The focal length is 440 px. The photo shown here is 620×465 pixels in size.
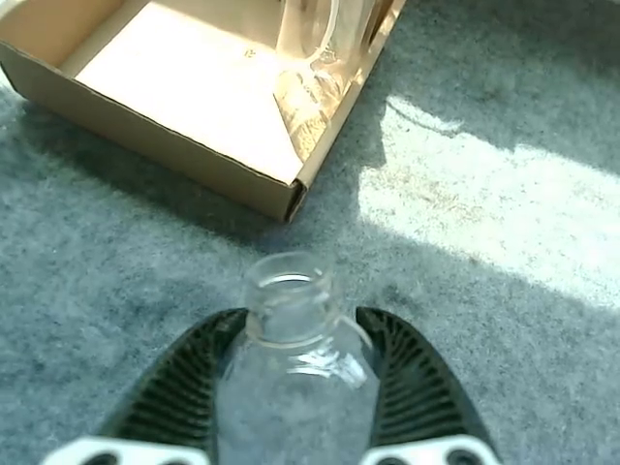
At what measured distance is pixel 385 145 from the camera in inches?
10.05

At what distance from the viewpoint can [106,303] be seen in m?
0.188

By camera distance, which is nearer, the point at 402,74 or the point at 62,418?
the point at 62,418

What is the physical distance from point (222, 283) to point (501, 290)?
14.3cm

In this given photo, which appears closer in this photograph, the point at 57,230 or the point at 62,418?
the point at 62,418

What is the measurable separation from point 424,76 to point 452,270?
0.443 ft

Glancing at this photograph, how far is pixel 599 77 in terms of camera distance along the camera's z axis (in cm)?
32.2

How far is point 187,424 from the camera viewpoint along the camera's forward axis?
82 millimetres

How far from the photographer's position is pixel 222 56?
0.256 m

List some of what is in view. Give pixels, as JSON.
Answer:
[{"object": "uncapped clear bottle", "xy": [291, 387]}]

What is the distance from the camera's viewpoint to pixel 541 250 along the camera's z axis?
0.246 metres

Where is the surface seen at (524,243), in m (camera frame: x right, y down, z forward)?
(0.114, 0.006, 0.245)

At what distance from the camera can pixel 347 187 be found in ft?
0.780

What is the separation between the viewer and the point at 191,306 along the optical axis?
0.194 metres

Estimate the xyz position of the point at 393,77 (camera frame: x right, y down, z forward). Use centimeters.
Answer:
(4.7, -9.9, 28.0)

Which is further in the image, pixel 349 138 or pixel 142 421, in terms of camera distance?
pixel 349 138

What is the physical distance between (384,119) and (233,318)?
18.1 centimetres

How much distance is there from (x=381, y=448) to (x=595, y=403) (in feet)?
0.628
